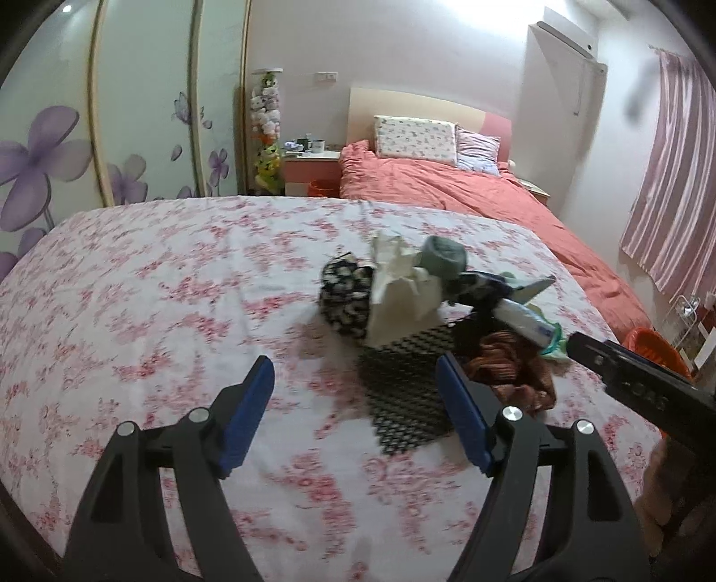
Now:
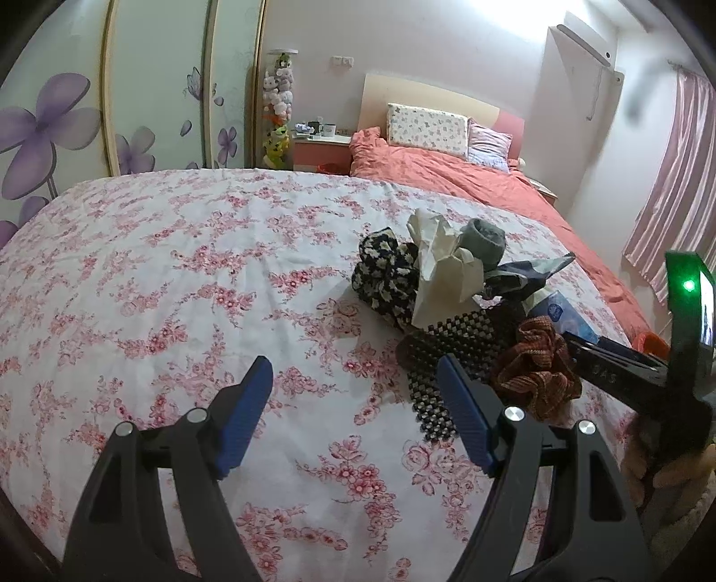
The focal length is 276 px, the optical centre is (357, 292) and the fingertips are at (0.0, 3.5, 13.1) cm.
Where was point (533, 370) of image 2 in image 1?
[492, 384]
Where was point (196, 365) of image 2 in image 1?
[180, 387]
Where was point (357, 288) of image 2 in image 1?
[322, 312]
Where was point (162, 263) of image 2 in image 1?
[151, 295]
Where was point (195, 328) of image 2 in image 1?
[179, 354]
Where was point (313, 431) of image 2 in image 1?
[278, 444]
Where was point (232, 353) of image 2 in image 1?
[210, 376]
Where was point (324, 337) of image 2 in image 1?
[291, 359]
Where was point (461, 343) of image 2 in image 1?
[419, 360]
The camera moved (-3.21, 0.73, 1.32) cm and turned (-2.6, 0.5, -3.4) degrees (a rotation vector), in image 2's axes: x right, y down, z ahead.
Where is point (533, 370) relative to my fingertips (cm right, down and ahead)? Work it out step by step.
In image 1: (492, 384)
Lens distortion: too large to triangulate
Depth ≈ 15.2 cm
Right of the camera ≈ 11.8 cm
Down from the camera ≈ 5.2 cm
Offset = (right, down, depth) − fingertips = (11.8, 5.2, 15.2) − (0.0, 3.5, 13.1) = (11.8, 1.7, 2.1) cm
Between the fingers? no
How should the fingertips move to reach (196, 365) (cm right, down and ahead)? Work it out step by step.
In image 1: (180, 387)
Lens distortion: too large to triangulate
Depth ≈ 15.7 cm
Right of the camera ≈ -10.7 cm
Down from the camera ≈ 4.9 cm
Offset = (right, down, depth) − fingertips = (-10.7, 4.9, 15.7) − (0.0, 3.5, 13.1) = (-10.7, 1.4, 2.6) cm
Between the fingers? no
